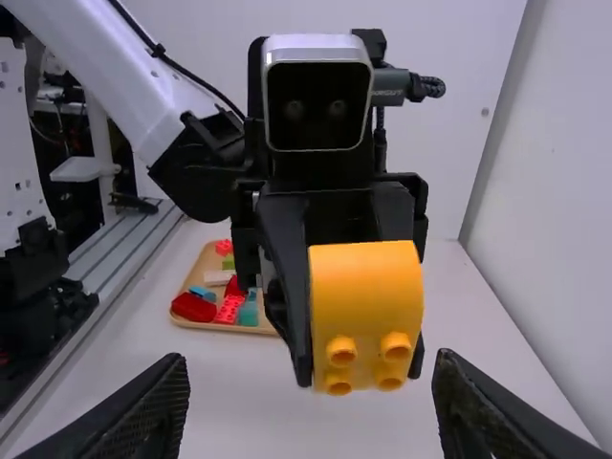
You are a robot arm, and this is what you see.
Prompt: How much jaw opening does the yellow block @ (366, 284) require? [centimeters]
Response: 3.1 centimeters

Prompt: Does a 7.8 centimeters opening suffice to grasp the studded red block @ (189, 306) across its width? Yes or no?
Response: Yes

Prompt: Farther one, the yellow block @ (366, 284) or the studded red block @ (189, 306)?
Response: The studded red block

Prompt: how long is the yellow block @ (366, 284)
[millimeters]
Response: 47 millimeters

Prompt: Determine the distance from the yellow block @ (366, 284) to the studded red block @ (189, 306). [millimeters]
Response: 516 millimeters

